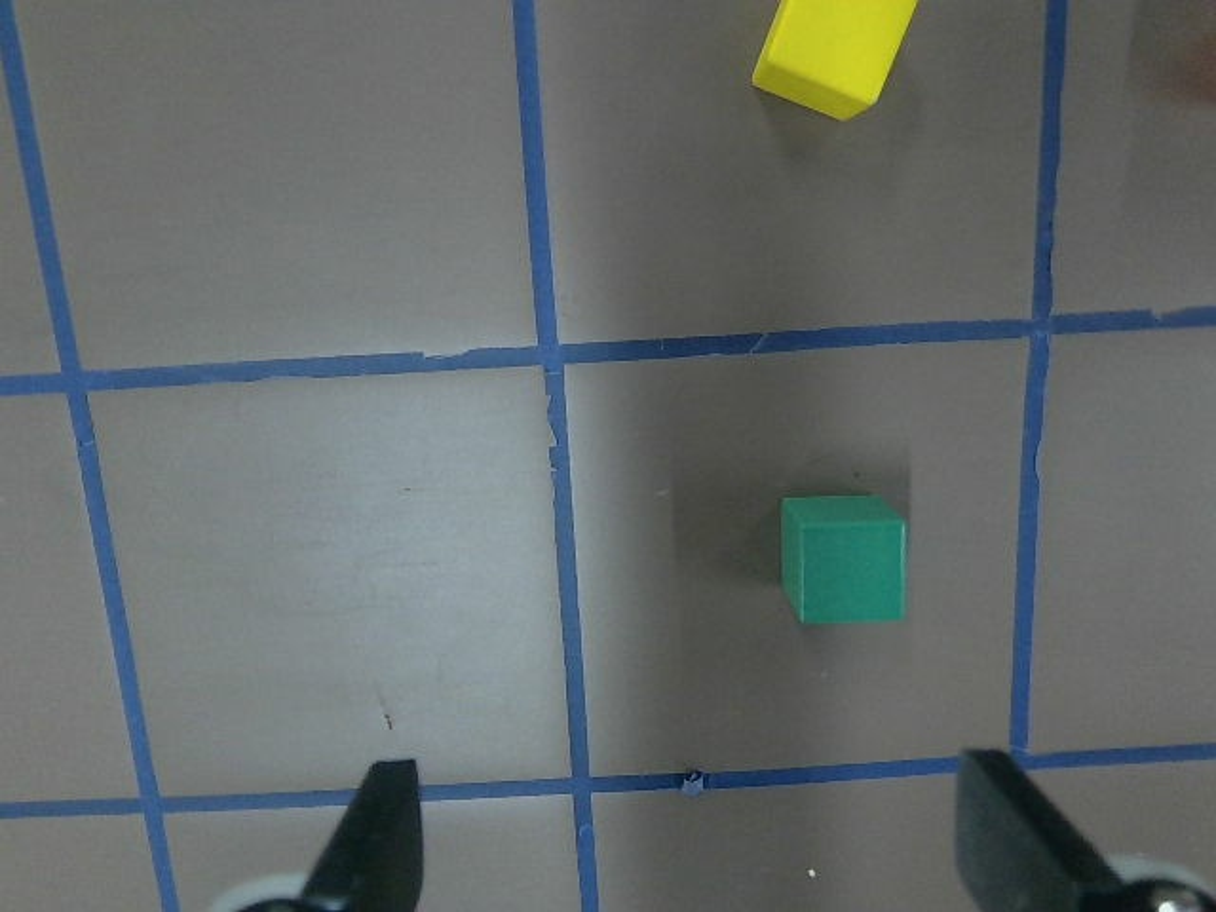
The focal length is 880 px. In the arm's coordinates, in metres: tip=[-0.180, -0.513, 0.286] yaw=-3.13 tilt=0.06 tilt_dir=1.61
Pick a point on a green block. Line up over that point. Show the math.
Green block: at (844, 559)
Spot straight below the gripper: (640, 473)
Offset right in the image ≈ 0.093 m
Offset up in the image ≈ -0.034 m
Image right, in the arm's axes = (cos(yaw), sin(yaw)) = (cos(-3.13), sin(-3.13)) = (-1.000, -0.012)
Image up, in the arm's axes = (-sin(yaw), cos(yaw)) = (0.012, -1.000)
Move = offset right * image right + offset up * image up = 0.093 * (-1.000, -0.012) + (-0.034) * (0.012, -1.000) = (-0.093, 0.033) m
Goal = tip + move = (-0.180, -0.513) + (-0.093, 0.033) = (-0.273, -0.480) m
Length of the move = sqrt((-0.093)^2 + 0.033^2) = 0.099 m
Lined up before the move (within 0.02 m)? 0.099 >= 0.02, so no
